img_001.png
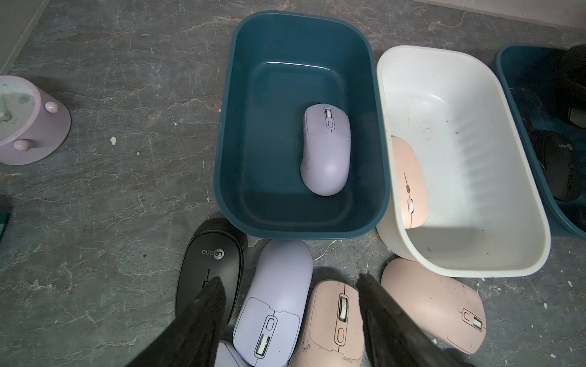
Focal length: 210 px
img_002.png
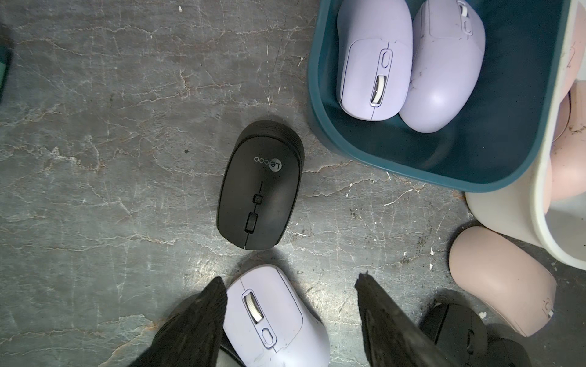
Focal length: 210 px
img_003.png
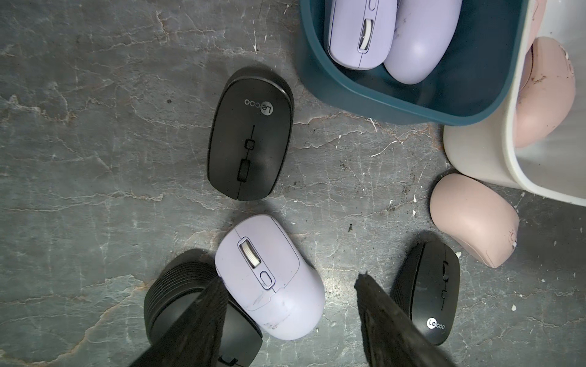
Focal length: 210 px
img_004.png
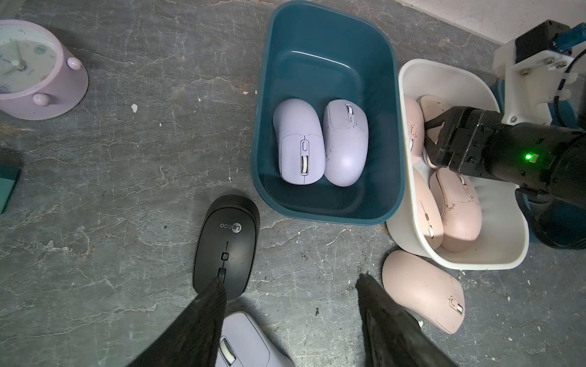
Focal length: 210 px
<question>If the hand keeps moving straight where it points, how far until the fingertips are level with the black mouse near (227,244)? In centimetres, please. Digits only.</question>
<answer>9.0</answer>
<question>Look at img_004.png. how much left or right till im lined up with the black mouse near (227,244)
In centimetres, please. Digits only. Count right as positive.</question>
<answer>-6.5</answer>
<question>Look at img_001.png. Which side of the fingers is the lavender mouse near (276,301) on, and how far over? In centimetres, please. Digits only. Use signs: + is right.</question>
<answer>-1.5</answer>
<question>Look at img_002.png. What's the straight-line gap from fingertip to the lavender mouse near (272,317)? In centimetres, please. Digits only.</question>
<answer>7.4</answer>
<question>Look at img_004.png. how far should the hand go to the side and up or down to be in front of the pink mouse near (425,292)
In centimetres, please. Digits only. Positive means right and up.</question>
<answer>15.1, -12.9</answer>
